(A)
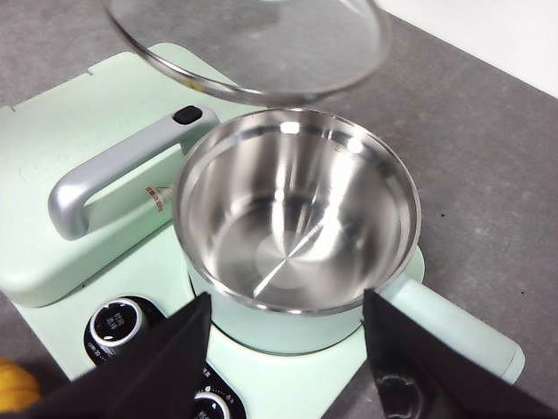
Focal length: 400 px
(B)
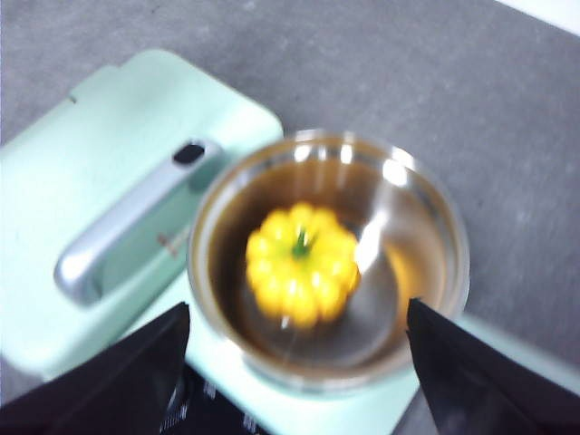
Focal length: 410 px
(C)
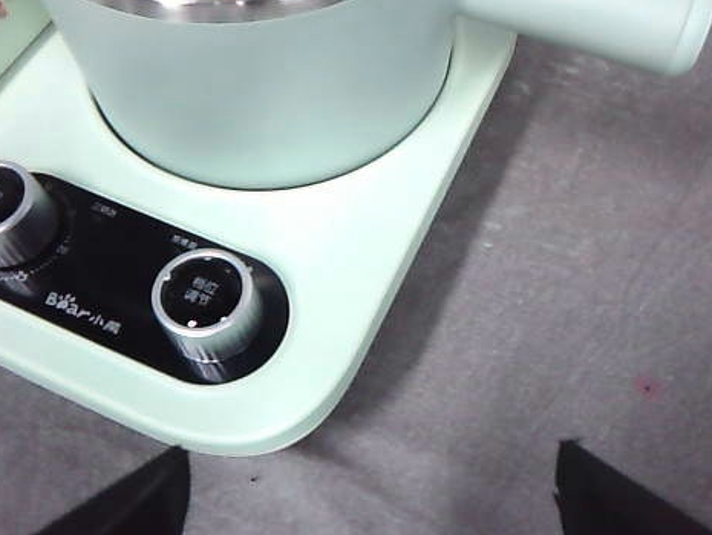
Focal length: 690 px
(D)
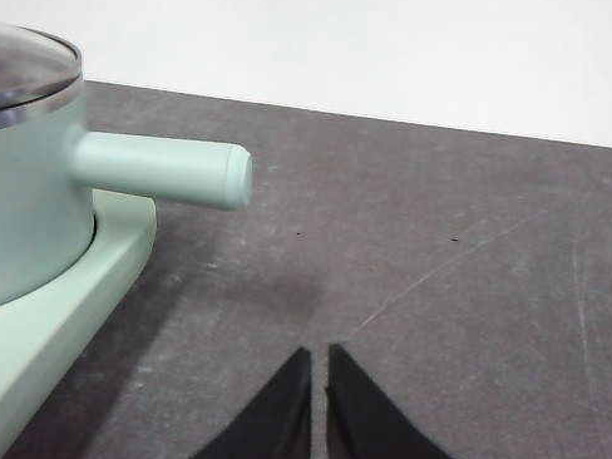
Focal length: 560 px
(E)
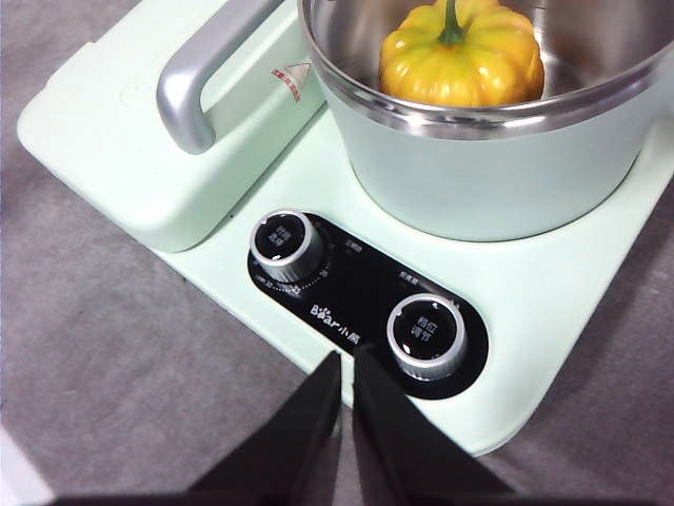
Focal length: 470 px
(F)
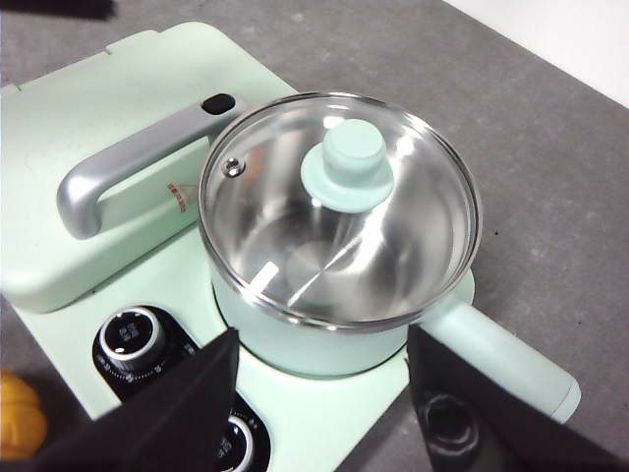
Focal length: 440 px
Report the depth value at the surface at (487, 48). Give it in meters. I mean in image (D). 0.664m
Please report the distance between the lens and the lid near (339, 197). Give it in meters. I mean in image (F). 0.221m
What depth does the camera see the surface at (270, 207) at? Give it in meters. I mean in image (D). 0.482m
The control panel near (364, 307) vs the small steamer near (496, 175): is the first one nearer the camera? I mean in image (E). No
